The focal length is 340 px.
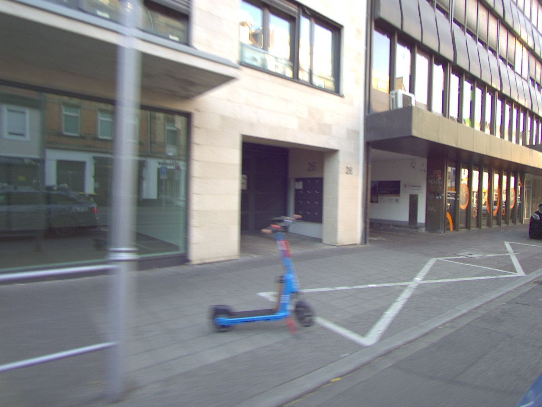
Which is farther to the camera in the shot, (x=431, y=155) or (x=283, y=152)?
(x=431, y=155)

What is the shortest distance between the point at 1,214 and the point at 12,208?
295 mm

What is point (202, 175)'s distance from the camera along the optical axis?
6.68 meters

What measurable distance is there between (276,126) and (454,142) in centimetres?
594

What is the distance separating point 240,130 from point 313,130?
219cm

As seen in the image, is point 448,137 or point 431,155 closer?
point 448,137

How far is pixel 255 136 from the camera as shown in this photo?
303 inches

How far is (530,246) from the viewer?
407 inches

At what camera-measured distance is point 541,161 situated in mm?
15743

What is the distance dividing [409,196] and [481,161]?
168 inches

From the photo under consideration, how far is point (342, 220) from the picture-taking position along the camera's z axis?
30.5 ft

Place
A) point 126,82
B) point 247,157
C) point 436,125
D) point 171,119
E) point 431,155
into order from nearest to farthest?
1. point 126,82
2. point 171,119
3. point 436,125
4. point 247,157
5. point 431,155

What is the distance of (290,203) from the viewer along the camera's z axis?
11.7 meters

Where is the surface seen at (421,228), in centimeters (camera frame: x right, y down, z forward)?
(618, 98, 1356)

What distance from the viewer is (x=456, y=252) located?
8.86 metres

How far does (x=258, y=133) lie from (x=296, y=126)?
114 cm

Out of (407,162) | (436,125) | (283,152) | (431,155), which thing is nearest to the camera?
(436,125)

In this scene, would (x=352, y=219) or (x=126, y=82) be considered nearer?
(x=126, y=82)

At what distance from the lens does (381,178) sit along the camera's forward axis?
1536 cm

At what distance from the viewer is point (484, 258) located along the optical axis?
8225mm

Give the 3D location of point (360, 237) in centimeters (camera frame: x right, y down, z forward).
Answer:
(266, 98, 987)

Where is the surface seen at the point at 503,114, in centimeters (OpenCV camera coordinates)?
(1167, -429, 1633)

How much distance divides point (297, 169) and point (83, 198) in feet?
24.0
